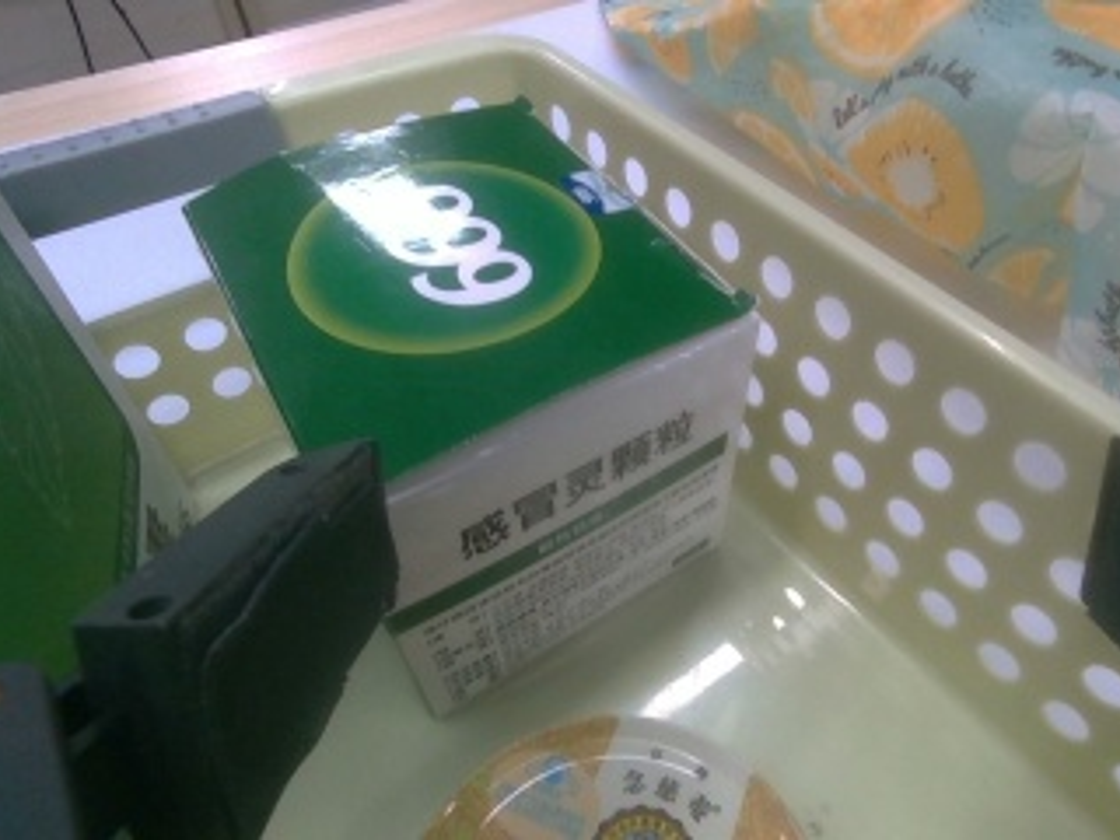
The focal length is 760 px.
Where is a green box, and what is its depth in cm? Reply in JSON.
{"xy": [488, 323], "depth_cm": 12.4}
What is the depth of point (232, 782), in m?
0.06
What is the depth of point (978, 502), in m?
0.14
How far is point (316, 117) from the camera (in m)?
0.17
